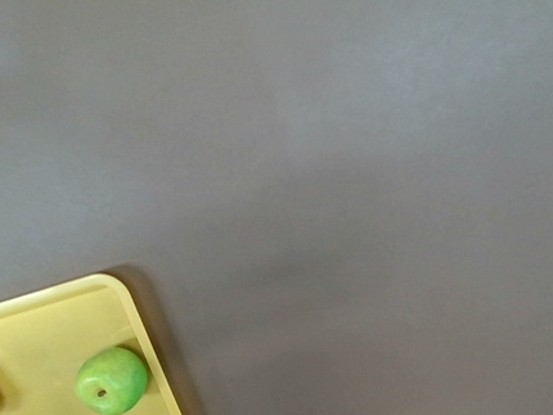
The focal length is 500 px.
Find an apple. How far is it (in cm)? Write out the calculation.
Location: (111, 382)
Opposite edges: (92, 409), (131, 352)
Size in pixels = √((131 - 92)² + (409 - 352)²) = 69 px
True size ≈ 8.0 cm
Depth = focal length · true size / size in pixels = 500 · 8.0 / 69 = 58.0 cm
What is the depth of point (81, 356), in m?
0.654
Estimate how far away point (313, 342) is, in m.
0.628
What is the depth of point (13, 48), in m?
0.553
